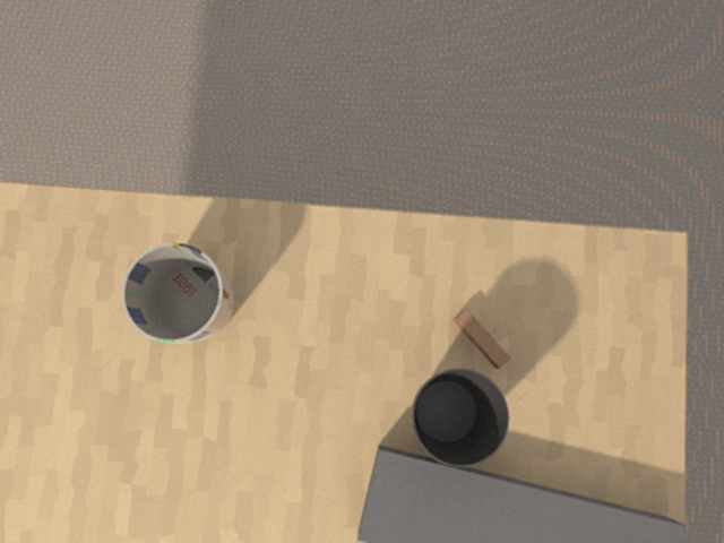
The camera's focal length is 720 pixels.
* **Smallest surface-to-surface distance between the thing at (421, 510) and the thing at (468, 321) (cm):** 8.2
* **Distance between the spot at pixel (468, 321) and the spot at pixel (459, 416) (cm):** 7.7
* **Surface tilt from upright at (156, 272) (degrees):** 4
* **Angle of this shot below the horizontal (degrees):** 82
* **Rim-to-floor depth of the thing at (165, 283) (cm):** 7.4
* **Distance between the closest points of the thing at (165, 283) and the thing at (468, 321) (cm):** 18.1
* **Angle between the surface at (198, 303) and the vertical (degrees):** 90
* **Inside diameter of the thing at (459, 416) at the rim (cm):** 6.5
